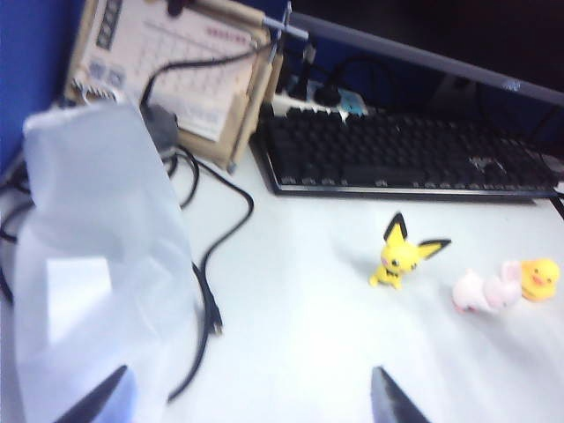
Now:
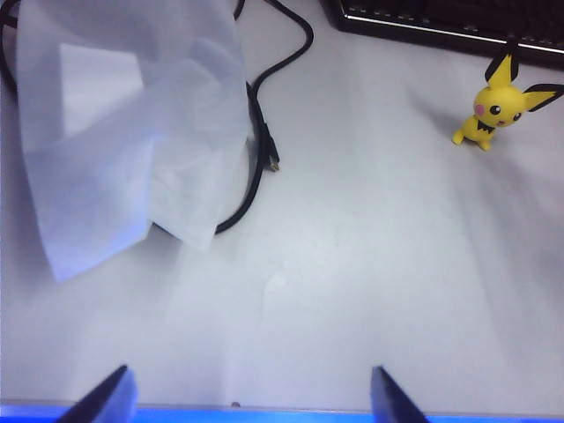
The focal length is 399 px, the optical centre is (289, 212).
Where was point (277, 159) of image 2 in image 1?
[220, 325]
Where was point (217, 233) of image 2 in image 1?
[169, 402]
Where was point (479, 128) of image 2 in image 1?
[388, 274]
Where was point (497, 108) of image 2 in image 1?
[396, 262]
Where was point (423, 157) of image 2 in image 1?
[345, 303]
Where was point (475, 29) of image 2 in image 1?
[385, 184]
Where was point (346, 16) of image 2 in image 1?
[280, 187]
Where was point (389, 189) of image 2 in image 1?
[316, 338]
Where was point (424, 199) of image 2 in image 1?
[345, 343]
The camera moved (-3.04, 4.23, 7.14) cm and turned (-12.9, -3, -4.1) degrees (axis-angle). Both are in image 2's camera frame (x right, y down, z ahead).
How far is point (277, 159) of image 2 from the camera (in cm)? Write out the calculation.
Match in image 1: (220, 325)
Lens distortion: small
Without the rotation = (220, 325) rotated by (12.9, 3, 4.1) degrees = (239, 228)
Shift in y = 228 - 159 = 69 px
Pixels from centre = 228 - 212 = 16 px
Depth = (focal length * move down - pixels from centre * move ahead) / shift = (399 * 4.23 - 16 * 7.14) / 69 = (1687.77 - 114.24) / 69 = 1573.53 / 69 = 22.8 cm
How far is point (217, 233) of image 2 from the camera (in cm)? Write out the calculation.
Match in image 1: (169, 402)
Lens distortion: small
Without the rotation = (169, 402) rotated by (12.9, 3, 4.1) degrees = (190, 292)
Shift in y = 292 - 233 = 59 px
Pixels from centre = 292 - 212 = 80 px
Depth = (focal length * move down - pixels from centre * move ahead) / shift = (399 * 4.23 - 80 * 7.14) / 59 = (1687.77 - 571.2) / 59 = 1116.57 / 59 = 18.9 cm
